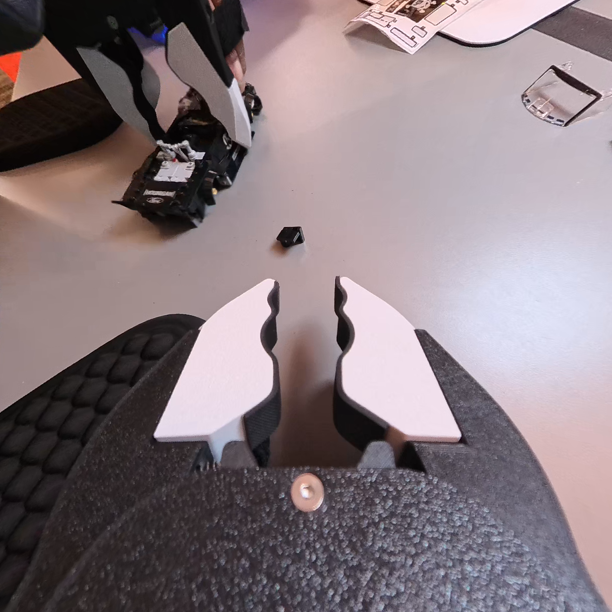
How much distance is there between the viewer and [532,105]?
20.9 centimetres

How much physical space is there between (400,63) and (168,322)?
0.324 m

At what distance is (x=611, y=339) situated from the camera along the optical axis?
0.456ft

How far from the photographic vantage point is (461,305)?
16.0 cm

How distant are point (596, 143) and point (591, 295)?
12.4cm

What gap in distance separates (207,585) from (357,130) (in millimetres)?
285

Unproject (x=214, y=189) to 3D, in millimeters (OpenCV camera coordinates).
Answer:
(-78, -99, 230)

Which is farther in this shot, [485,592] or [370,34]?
[370,34]

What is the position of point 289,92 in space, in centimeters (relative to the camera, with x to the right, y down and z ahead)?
(-1.7, -22.3, 28.2)

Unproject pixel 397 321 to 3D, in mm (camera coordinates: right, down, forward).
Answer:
(32, 5, 98)

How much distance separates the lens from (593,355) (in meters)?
0.138

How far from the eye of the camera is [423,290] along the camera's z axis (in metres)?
0.168

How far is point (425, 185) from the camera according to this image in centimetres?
20.0

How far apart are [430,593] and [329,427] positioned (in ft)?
0.359

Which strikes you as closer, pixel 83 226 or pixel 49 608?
pixel 49 608

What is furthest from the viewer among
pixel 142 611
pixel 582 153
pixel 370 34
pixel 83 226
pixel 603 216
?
pixel 370 34

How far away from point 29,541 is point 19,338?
146 mm

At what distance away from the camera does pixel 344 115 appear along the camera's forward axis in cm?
25.1

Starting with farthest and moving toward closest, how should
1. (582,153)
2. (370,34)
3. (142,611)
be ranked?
1. (370,34)
2. (582,153)
3. (142,611)

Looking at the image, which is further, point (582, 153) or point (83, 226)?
point (83, 226)

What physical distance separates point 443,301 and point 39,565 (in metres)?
0.176

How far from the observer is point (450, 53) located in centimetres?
25.9

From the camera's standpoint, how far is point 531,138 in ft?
0.655
